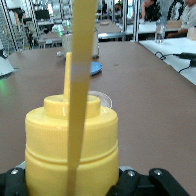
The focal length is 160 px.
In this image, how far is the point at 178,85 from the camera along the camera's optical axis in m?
0.685

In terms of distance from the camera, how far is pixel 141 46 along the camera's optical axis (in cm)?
134.1

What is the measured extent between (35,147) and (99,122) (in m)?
0.038

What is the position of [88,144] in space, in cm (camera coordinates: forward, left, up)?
(8.5, 0.5, -2.5)

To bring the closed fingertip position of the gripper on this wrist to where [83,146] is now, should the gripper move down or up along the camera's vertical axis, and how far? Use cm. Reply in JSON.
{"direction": "up", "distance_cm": 3.5}

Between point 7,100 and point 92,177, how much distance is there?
68.1 centimetres

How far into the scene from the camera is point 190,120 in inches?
19.07

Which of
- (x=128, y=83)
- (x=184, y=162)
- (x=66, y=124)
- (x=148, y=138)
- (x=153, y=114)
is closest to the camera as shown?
(x=66, y=124)

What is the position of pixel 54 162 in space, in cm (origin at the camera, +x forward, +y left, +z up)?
(8.1, 2.3, -3.4)

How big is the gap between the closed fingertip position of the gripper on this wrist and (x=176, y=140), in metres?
0.342

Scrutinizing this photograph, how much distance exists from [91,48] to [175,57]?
1.109 meters

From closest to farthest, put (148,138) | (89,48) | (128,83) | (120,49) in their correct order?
(89,48) → (148,138) → (128,83) → (120,49)

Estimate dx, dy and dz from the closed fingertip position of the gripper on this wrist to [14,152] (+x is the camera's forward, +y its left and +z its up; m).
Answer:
(0.235, 0.197, -0.084)

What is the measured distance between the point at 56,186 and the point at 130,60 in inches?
39.60

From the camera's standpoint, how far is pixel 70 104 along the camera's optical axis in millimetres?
74

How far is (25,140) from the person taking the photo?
43.8cm

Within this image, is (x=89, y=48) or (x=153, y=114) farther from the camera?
(x=153, y=114)

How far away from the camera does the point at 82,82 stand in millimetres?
69

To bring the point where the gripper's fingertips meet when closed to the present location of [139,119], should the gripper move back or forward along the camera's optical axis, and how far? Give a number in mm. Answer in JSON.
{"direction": "forward", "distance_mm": 338}

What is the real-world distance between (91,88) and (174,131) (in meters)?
0.379

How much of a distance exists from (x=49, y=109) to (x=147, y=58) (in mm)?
1041

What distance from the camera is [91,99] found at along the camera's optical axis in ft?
0.323

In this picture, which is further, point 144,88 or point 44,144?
point 144,88

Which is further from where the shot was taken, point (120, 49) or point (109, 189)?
point (120, 49)

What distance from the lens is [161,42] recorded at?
144.5 centimetres

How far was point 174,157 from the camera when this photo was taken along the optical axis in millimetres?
372

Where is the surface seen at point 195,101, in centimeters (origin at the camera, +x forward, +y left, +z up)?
(57.4, -34.2, -1.1)
